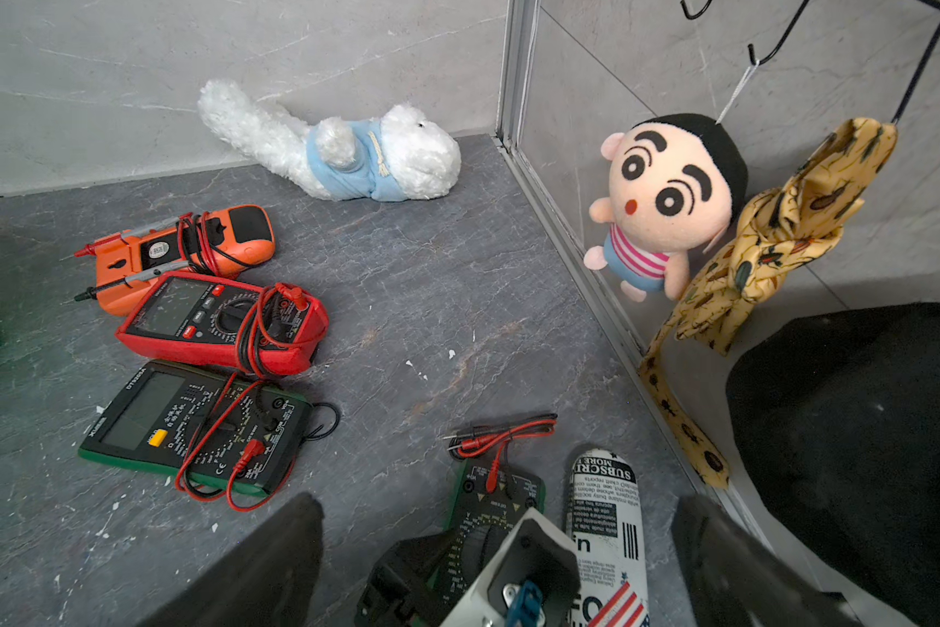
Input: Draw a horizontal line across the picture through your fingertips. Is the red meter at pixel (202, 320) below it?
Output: No
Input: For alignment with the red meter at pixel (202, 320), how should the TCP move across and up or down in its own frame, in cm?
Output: 29.2 centimeters to the left, 8.5 centimeters down
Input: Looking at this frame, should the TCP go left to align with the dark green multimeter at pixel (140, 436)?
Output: Yes
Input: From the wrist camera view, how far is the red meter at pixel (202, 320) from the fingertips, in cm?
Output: 38.8 centimeters
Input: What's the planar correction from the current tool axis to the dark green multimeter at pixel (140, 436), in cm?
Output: 31.0 centimeters to the left, 14.7 centimeters down
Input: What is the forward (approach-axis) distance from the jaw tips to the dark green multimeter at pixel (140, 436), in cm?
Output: 16.3 centimeters
